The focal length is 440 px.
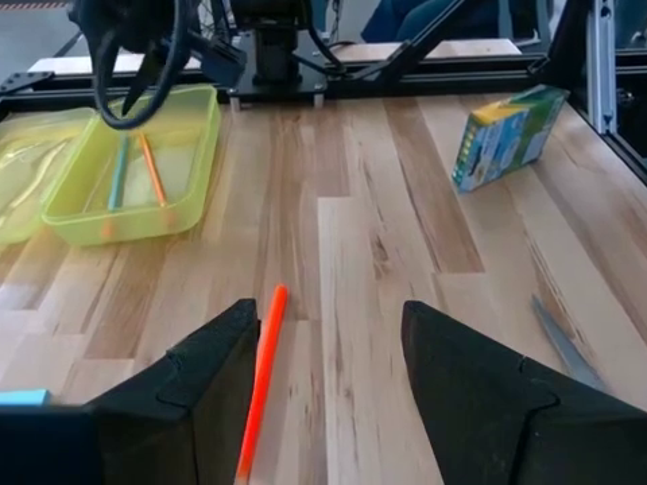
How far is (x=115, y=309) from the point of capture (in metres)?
0.329

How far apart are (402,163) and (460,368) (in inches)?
16.03

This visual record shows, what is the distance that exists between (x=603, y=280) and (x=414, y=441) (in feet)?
0.675

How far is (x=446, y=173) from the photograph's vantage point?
0.454 meters

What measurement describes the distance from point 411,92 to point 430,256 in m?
0.291

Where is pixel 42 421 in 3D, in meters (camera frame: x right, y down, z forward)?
(-0.022, 0.014, 0.033)

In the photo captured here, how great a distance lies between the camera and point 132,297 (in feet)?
1.107

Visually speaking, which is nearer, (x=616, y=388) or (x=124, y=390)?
(x=124, y=390)

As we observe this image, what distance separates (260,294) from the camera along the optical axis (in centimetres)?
34.1

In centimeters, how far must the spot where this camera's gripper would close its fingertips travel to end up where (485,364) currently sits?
4.3

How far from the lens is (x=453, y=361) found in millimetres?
80

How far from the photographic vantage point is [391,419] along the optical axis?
0.886 ft

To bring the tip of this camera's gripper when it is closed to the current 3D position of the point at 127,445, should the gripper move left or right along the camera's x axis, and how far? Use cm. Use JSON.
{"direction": "left", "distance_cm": 2.2}

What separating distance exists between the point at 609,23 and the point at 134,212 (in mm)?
547

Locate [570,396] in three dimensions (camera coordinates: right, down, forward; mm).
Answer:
(35, 22, 64)

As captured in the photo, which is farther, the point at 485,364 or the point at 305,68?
the point at 305,68

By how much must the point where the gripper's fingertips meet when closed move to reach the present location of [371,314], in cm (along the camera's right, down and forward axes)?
(3.1, 3.4, 21.7)

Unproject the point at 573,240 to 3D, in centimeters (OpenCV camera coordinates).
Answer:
(21.2, -0.2, 38.2)

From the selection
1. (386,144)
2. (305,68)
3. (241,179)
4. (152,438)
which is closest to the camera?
(152,438)

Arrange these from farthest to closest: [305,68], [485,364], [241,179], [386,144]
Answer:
[305,68] > [386,144] > [241,179] > [485,364]

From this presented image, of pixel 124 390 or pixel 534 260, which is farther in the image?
pixel 534 260

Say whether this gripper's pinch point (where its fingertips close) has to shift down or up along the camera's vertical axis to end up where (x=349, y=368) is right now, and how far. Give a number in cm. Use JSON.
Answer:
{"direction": "down", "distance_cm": 6.5}

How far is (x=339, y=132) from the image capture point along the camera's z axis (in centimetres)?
51.4

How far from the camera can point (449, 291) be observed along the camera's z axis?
13.48 inches

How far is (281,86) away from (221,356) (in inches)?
20.72

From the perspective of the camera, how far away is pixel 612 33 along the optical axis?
1.662ft

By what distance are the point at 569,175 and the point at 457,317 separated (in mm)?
227
